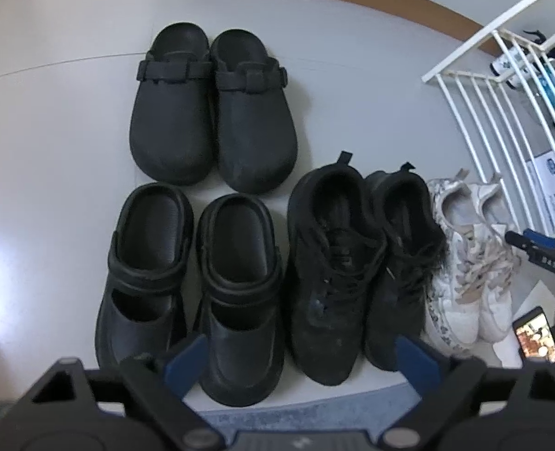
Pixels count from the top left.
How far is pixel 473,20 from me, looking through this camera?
The depth of pixel 473,20 is 0.640 m.
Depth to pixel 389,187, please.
The distance between the lens and pixel 389,187 is 0.427 m.
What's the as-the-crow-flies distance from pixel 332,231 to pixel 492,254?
Between pixel 332,231 and pixel 492,254, the distance is 0.248 m.
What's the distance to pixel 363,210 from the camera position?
Relative to the camera, pixel 363,210 sits at a depth of 0.420 m.
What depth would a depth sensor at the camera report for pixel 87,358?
The z-distance from the camera to pixel 87,358 is 0.355 m.
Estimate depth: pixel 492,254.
Pixel 492,254 is at a depth of 0.424 m.
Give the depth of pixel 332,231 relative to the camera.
Pixel 332,231 sits 0.407 m from the camera.
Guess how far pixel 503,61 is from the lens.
From the lens, pixel 503,61 is about 0.699 m away.
